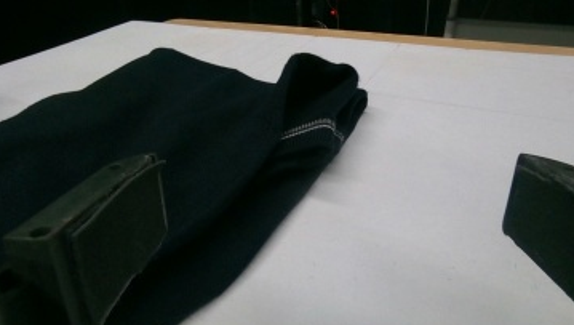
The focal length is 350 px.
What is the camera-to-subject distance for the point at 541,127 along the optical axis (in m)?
0.252

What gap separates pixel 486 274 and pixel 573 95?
223mm

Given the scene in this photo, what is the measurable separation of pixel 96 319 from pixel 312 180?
0.169 metres

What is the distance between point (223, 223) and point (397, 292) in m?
0.100

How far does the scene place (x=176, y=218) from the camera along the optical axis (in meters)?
0.200

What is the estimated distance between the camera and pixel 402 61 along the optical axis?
0.380m

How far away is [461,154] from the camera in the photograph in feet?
0.779

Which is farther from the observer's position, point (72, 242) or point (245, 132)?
point (245, 132)

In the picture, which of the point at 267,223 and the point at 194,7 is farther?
the point at 194,7

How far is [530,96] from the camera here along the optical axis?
28.8cm

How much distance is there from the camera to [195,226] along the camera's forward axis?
0.189 metres

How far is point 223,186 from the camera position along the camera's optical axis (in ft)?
0.703

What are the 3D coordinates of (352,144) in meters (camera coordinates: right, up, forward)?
(0.050, 0.013, 0.259)

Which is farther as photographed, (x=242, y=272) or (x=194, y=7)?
(x=194, y=7)

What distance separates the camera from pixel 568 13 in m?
1.305

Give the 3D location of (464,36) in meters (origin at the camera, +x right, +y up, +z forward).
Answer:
(0.782, 0.557, 1.474)

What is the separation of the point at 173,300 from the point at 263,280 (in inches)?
1.64
